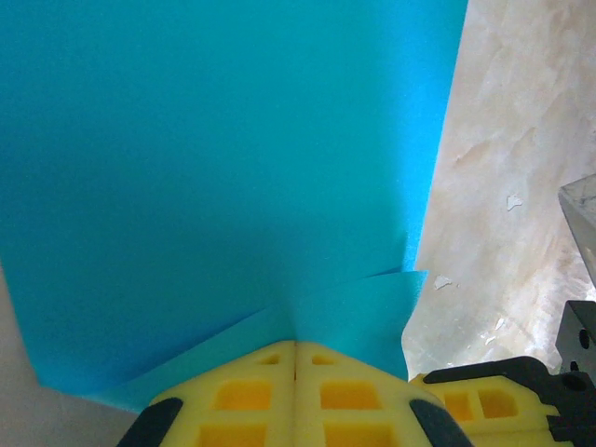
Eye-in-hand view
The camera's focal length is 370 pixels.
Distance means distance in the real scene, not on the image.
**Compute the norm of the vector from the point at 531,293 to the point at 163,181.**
22.2 centimetres

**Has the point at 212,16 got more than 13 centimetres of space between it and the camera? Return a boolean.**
false

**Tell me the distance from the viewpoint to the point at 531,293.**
20.9 centimetres

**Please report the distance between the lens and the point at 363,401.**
7.3 centimetres

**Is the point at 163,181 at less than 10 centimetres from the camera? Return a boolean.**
true

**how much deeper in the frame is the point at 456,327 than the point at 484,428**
5.0 centimetres

